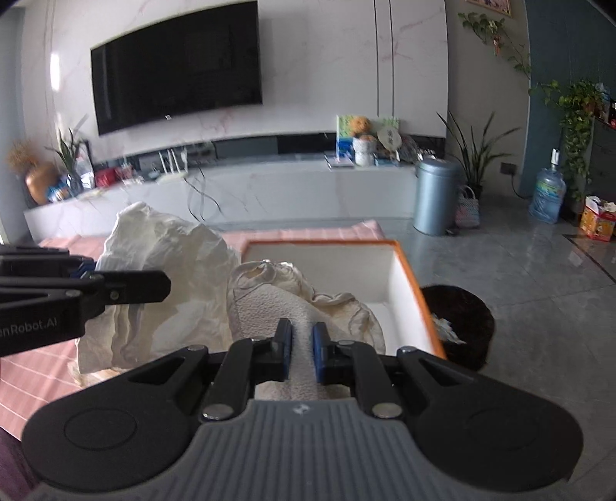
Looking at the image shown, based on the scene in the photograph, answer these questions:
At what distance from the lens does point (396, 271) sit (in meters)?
0.388

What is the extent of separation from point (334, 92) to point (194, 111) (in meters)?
0.847

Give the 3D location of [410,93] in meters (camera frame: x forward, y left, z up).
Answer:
(1.490, -0.664, 1.037)

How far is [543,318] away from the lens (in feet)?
2.930

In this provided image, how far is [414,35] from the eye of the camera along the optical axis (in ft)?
4.192

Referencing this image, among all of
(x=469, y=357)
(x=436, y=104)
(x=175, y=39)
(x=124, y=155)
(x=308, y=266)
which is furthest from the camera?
(x=124, y=155)

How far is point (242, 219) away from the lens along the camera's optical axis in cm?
168.9

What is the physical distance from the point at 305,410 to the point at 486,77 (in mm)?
2201

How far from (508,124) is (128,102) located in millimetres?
2615

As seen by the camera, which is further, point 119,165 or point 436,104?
point 119,165

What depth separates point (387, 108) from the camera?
1554 mm

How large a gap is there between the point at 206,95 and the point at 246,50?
35.5cm

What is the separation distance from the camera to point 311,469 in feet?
0.156

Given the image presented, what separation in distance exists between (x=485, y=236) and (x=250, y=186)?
55.47 inches

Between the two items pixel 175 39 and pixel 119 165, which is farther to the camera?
pixel 119 165

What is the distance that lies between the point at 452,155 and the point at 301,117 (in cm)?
102.9

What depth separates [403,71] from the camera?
1.418m

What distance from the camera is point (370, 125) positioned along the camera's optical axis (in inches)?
61.69

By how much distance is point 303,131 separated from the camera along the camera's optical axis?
165.2cm

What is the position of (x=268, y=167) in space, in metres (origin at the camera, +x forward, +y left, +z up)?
(1.628, 0.209, 0.542)

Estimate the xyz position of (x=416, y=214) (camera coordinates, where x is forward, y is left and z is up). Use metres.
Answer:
(1.548, -0.639, 0.259)

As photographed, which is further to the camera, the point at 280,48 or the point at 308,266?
the point at 280,48

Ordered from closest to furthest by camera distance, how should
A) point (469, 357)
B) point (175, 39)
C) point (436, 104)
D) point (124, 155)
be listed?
point (469, 357), point (175, 39), point (436, 104), point (124, 155)
